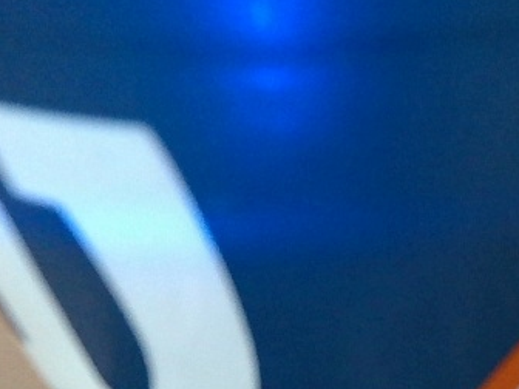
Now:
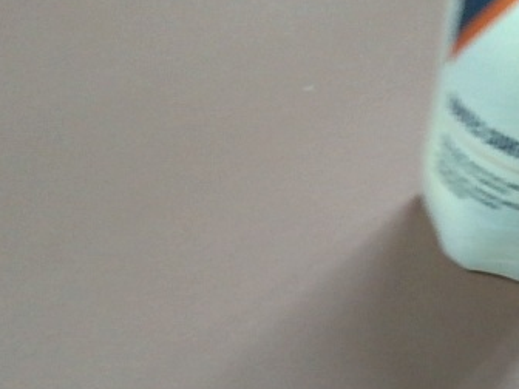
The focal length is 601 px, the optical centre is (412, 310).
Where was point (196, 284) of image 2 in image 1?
out of view
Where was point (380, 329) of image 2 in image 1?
out of view
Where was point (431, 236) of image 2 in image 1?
out of view
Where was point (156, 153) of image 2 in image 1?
out of view
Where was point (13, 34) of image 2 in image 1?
out of view
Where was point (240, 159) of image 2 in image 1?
out of view
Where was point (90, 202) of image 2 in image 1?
out of view
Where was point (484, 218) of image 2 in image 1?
out of view
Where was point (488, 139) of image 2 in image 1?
out of view
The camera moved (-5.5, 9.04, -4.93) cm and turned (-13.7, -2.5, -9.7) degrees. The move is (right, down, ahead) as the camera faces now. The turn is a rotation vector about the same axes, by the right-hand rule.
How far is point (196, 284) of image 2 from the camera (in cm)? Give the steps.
In image 1: out of view, so can't triangulate
Depth ≈ 22.3 cm
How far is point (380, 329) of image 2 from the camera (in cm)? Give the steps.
In image 1: out of view, so can't triangulate
Depth ≈ 22.0 cm
